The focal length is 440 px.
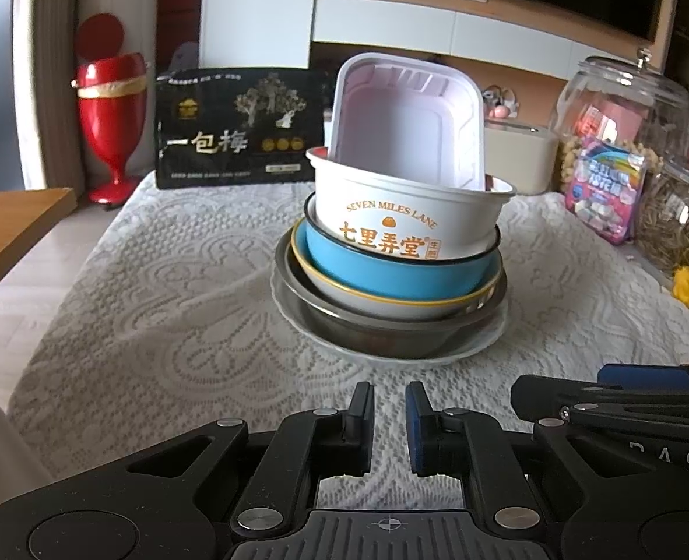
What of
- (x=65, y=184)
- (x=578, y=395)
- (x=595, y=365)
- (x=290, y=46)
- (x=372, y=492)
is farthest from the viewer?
(x=290, y=46)

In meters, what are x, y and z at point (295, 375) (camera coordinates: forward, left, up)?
(0.299, 0.035, -0.066)

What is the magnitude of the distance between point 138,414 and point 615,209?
62.4 centimetres

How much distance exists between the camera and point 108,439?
23.2cm

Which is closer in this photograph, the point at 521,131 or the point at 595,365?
the point at 595,365

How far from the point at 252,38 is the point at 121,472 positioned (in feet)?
5.899

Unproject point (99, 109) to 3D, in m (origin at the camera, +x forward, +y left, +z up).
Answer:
(1.235, 0.847, 0.573)

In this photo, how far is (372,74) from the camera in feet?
1.043

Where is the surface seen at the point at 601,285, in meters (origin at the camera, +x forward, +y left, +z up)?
(0.431, -0.289, -0.006)

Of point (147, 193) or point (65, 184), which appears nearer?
point (147, 193)

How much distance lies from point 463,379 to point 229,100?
455 mm

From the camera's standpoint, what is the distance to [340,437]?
0.100 metres

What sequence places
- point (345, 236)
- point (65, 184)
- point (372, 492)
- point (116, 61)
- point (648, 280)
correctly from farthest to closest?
point (65, 184), point (116, 61), point (648, 280), point (345, 236), point (372, 492)

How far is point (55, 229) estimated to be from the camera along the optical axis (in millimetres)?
1308

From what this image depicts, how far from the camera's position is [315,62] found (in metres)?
1.768

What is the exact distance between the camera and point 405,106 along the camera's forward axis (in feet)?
1.114

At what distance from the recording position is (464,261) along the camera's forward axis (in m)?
0.257

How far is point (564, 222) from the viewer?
55.7 cm

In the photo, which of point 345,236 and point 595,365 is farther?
point 595,365

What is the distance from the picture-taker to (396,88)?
33.0 cm

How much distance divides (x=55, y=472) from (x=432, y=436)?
0.777ft

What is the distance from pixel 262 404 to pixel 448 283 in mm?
142

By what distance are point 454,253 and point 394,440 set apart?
0.121 metres
